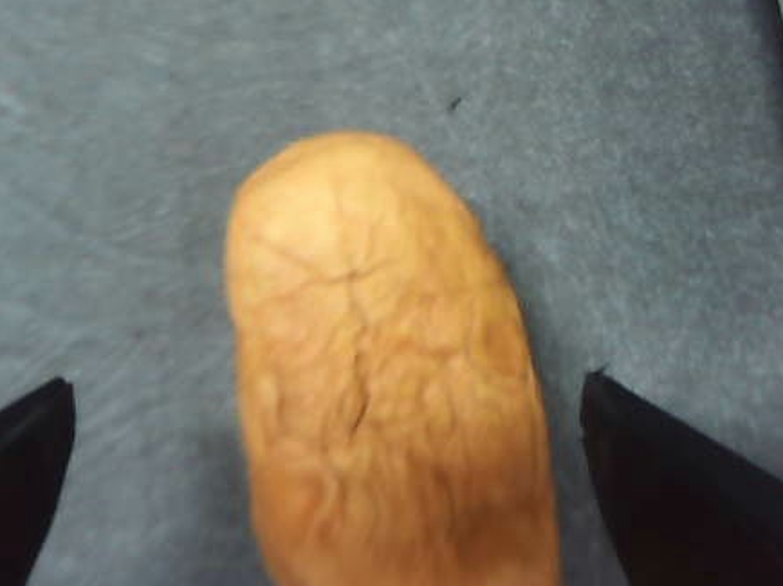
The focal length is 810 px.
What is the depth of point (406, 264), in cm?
13.3
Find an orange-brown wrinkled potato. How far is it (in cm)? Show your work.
Position in the image: (392, 401)
Opposite edges: (240, 408), (534, 376)
Size in the image = sqrt((534 - 240)**2 + (408 - 376)**2) = 296 px
Physical size ~ 4.9 cm
Depth = focal length * physical size / size in the image = 810 * 4.9 / 296 = 13.4 cm
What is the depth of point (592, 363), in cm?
17.3
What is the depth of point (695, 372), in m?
0.173
